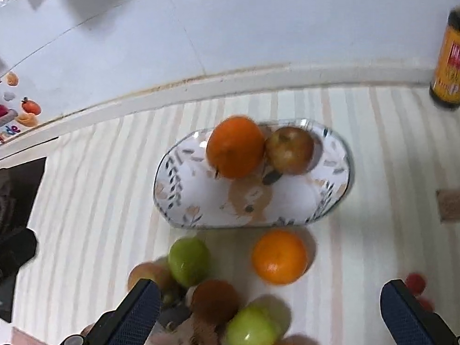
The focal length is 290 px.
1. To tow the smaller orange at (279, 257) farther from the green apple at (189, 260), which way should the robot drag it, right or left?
right
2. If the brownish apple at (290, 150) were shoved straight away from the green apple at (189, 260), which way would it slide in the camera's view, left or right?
right
